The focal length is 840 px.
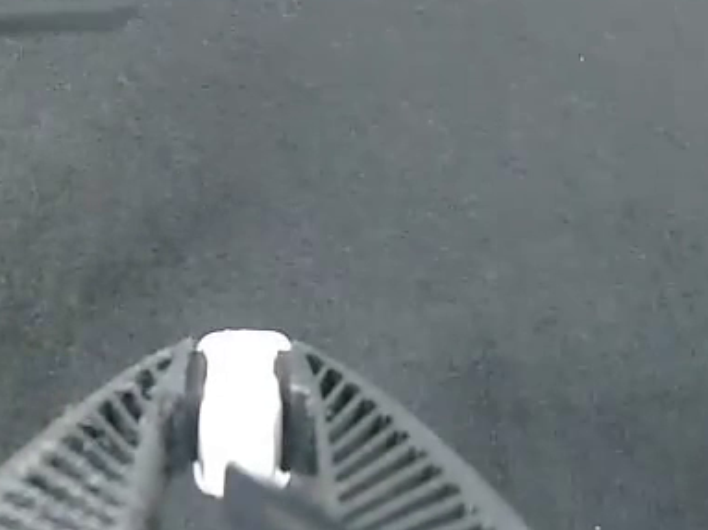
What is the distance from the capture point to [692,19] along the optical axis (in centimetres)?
27.9

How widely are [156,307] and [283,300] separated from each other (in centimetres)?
3.5

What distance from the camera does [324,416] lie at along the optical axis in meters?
0.118

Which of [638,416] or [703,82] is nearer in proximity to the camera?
[638,416]

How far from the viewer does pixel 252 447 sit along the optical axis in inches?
4.82

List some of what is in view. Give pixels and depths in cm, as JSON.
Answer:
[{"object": "small white plug", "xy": [239, 414], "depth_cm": 12.5}]

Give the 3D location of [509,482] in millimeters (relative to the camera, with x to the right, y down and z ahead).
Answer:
(37, 53, 211)

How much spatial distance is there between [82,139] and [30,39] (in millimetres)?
46

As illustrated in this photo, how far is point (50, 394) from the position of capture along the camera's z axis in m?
0.215

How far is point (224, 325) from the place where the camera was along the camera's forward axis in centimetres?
22.5

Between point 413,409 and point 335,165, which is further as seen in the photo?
point 335,165

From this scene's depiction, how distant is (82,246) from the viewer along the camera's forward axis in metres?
0.234

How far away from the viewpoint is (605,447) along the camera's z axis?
8.48 inches

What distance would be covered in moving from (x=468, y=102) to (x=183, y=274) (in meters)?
0.102

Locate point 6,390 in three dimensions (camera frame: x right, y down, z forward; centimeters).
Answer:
(-9.1, 3.3, 21.5)

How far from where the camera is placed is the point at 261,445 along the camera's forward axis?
122mm

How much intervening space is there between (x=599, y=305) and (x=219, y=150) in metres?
0.117
